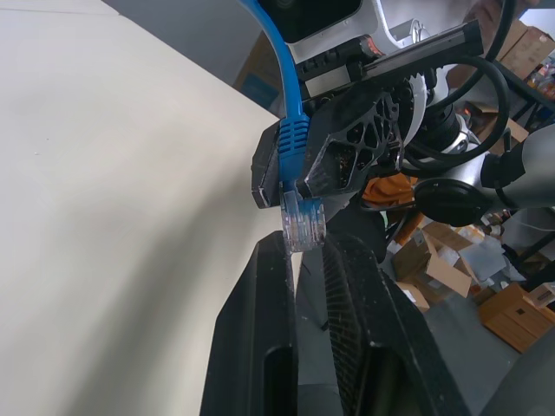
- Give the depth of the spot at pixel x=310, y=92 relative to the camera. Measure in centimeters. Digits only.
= 13.9
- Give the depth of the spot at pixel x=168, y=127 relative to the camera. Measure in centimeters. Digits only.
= 34.9
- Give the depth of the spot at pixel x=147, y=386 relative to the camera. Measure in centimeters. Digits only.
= 16.4
